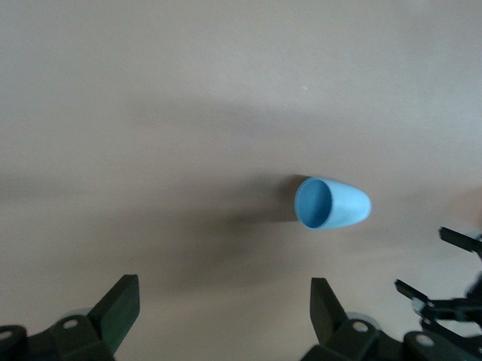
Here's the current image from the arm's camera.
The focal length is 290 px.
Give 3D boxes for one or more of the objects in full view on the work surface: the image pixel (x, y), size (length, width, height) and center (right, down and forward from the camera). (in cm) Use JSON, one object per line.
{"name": "light blue cup", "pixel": [319, 203], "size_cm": [12.6, 7.3, 6.9], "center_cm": [14.6, 3.1, 45.2]}

